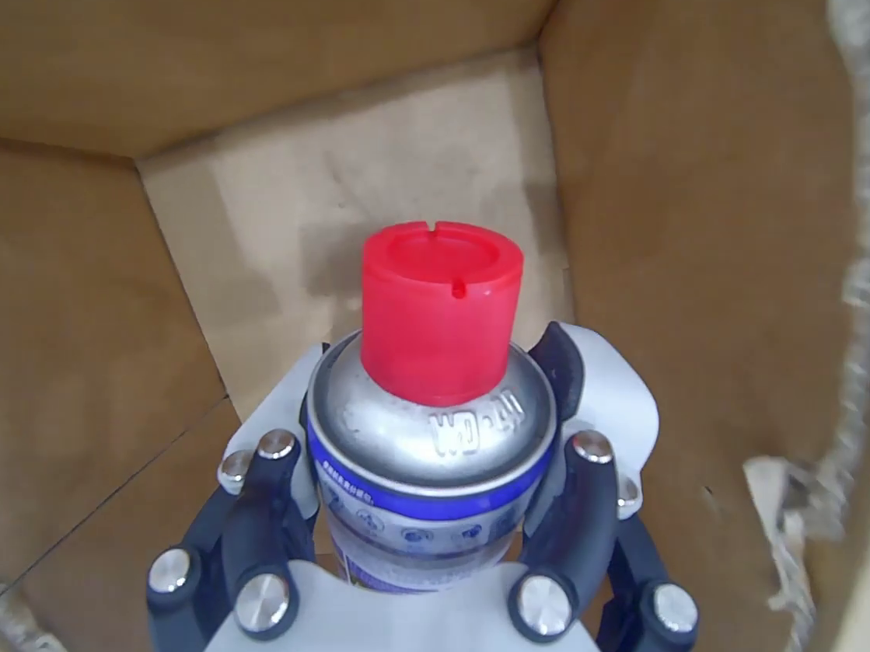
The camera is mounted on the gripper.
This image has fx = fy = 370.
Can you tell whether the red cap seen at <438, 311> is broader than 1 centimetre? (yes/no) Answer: Yes.
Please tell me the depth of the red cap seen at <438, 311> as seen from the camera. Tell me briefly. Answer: It's about 6.4 centimetres away.
